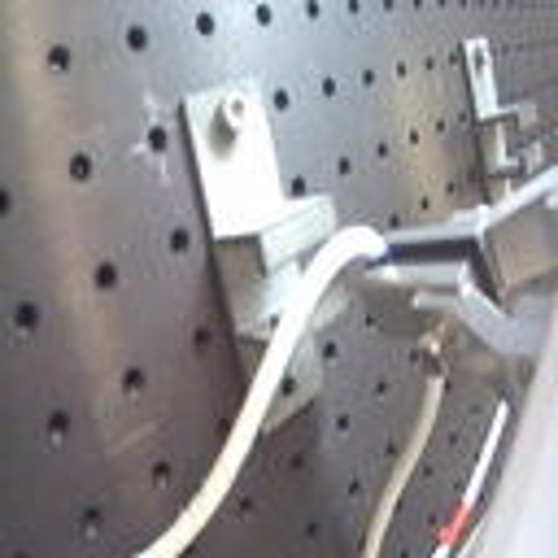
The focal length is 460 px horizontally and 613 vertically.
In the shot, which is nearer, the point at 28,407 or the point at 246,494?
the point at 28,407

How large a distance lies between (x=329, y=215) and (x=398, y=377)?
89 mm

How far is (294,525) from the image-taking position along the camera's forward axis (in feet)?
0.546

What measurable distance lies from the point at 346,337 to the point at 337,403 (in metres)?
0.020

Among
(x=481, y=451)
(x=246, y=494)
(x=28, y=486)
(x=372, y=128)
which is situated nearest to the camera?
(x=28, y=486)

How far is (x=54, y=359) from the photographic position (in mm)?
115

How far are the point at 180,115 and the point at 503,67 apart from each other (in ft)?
0.756

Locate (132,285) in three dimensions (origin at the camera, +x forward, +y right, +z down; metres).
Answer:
(0.128, -0.043, 0.001)

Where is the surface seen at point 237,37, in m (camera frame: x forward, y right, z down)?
(0.147, -0.015, -0.063)

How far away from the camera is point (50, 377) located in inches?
4.48

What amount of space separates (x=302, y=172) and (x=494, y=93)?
162 millimetres

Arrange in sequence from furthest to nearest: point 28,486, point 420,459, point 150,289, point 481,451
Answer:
point 481,451
point 420,459
point 150,289
point 28,486

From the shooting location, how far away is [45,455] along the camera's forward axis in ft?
0.370

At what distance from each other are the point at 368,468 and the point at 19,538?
0.139 meters

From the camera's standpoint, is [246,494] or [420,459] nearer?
[246,494]

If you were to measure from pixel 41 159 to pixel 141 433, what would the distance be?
67 mm

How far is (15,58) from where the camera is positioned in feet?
0.345

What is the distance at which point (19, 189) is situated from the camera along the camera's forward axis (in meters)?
0.108

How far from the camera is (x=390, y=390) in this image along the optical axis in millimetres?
197

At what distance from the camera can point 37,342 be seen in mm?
112

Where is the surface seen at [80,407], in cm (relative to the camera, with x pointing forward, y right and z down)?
(11.9, -5.7, 2.7)

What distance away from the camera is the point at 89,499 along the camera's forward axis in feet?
0.395

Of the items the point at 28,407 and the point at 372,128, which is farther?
the point at 372,128
